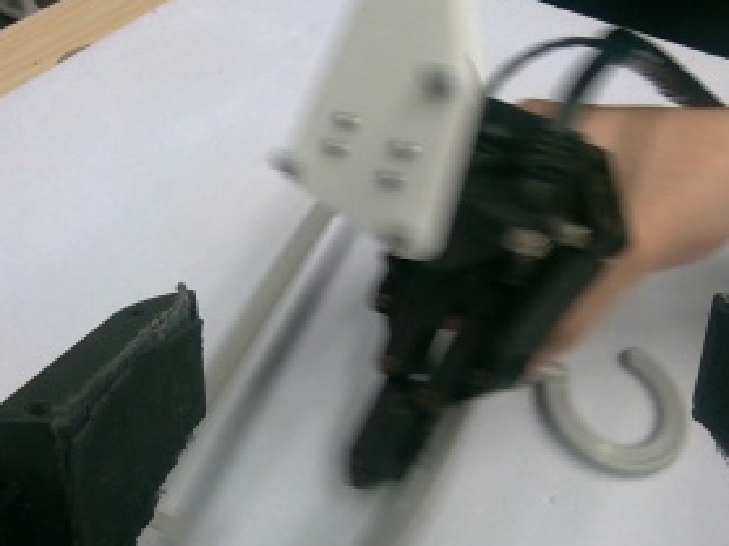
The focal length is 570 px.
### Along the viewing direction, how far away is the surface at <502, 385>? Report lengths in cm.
17.5 centimeters

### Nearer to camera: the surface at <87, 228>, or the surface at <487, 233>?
the surface at <487, 233>

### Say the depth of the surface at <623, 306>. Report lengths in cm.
27.9 centimeters

